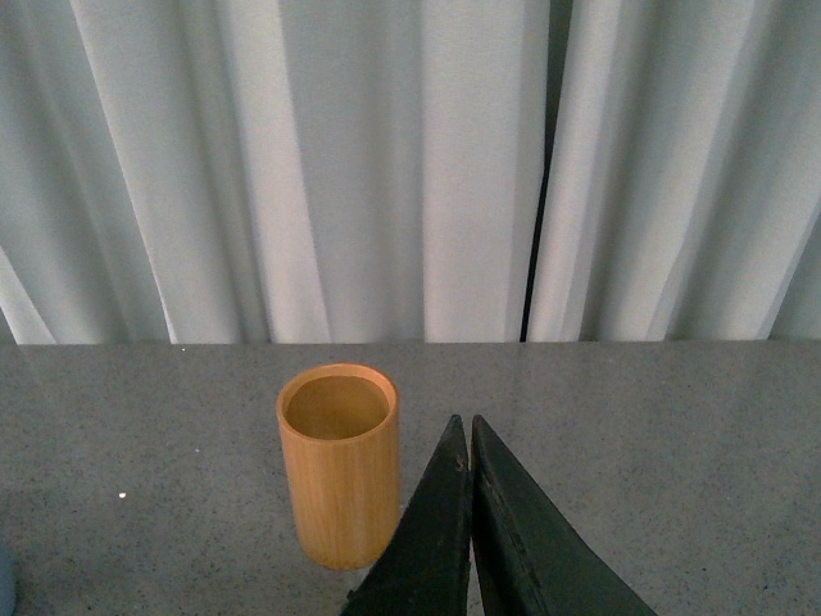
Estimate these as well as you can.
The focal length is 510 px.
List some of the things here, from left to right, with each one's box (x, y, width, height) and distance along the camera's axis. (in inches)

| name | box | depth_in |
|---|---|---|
| white curtain | [0, 0, 821, 343] | 22.1 |
| orange cup | [277, 363, 122, 207] | 15.4 |

